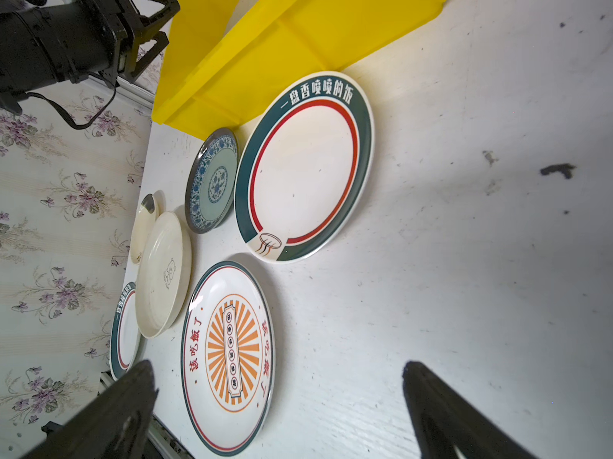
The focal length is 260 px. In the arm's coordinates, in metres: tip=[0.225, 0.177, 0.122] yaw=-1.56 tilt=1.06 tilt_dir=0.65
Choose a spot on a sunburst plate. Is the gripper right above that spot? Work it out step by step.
Sunburst plate: at (228, 354)
Going straight down, the gripper lands at: (400, 347)
Error right in the image ≈ -0.193 m
Error up in the image ≈ -0.019 m
Image right, in the arm's axes = (cos(yaw), sin(yaw)) = (cos(-1.56), sin(-1.56)) = (0.011, -1.000)
Image up, in the arm's axes = (-sin(yaw), cos(yaw)) = (1.000, 0.011)
Move = error right × image right + error up × image up = -0.193 × (0.011, -1.000) + (-0.019) × (1.000, 0.011) = (-0.021, 0.193) m
Goal = tip + move = (0.225, 0.177) + (-0.021, 0.193) = (0.204, 0.370) m
Distance to move = √((-0.021)² + 0.193²) = 0.194 m
Lined up (within 0.02 m)? 0.194 ≥ 0.02, so no
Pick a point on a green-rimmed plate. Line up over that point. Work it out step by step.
Green-rimmed plate: at (302, 166)
Going straight down, the gripper lands at: (400, 347)
Error right in the image ≈ -0.072 m
Error up in the image ≈ 0.155 m
Image right, in the arm's axes = (cos(yaw), sin(yaw)) = (cos(-1.56), sin(-1.56)) = (0.011, -1.000)
Image up, in the arm's axes = (-sin(yaw), cos(yaw)) = (1.000, 0.011)
Move = error right × image right + error up × image up = -0.072 × (0.011, -1.000) + 0.155 × (1.000, 0.011) = (0.154, 0.074) m
Goal = tip + move = (0.225, 0.177) + (0.154, 0.074) = (0.379, 0.251) m
Distance to move = √(0.154² + 0.074²) = 0.171 m
Lined up before the move (within 0.02 m)? 0.171 ≥ 0.02, so no
